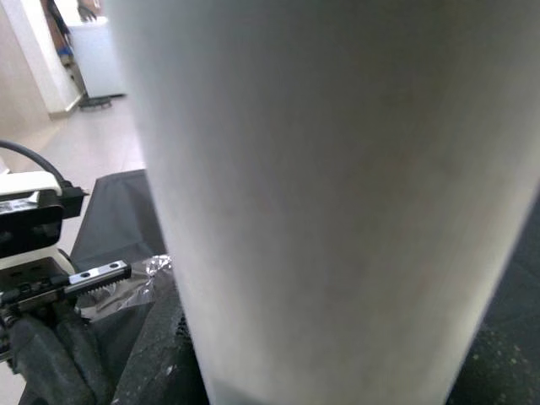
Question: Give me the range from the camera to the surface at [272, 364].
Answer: 2.4 inches

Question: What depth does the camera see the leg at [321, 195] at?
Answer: 1.8 inches

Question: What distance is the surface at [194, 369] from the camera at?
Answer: 2.6 inches

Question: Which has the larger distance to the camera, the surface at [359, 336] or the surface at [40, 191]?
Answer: the surface at [40, 191]

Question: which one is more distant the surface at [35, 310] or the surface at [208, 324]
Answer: the surface at [35, 310]

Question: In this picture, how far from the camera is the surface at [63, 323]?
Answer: 8.8 inches

